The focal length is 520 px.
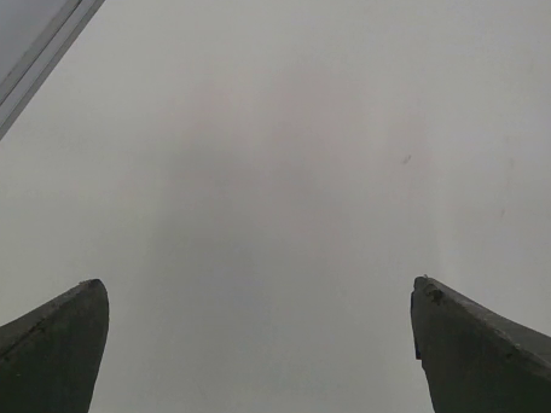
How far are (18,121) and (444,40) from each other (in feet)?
0.981

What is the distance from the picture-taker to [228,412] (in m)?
0.224

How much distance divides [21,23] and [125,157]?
0.190 meters

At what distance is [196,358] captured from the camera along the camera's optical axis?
238 mm

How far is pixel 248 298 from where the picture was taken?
0.845ft

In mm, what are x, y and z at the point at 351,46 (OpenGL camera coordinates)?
(54, 114, -378)

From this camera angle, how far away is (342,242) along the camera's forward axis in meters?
0.279

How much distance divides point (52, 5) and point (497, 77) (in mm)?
361

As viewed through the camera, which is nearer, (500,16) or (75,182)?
(75,182)

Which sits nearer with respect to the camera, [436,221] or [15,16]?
[436,221]

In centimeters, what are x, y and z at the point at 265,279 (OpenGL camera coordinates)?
(-0.5, -3.8, -26.4)

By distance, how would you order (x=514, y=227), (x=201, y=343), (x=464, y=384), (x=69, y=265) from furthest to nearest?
(x=514, y=227) → (x=69, y=265) → (x=201, y=343) → (x=464, y=384)

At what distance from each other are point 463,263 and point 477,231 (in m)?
0.024

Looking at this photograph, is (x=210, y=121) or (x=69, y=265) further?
(x=210, y=121)

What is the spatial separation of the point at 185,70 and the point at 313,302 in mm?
190

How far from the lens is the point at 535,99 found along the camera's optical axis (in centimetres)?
35.2

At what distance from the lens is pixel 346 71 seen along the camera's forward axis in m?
0.361

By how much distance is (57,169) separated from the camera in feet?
0.990

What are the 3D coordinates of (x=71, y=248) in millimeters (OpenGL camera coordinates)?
(-108, -22, -271)

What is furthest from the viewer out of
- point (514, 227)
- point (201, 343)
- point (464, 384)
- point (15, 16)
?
point (15, 16)

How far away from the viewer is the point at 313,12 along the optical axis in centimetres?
40.2

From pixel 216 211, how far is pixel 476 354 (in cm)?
19.9

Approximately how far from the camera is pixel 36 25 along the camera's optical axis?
430 mm
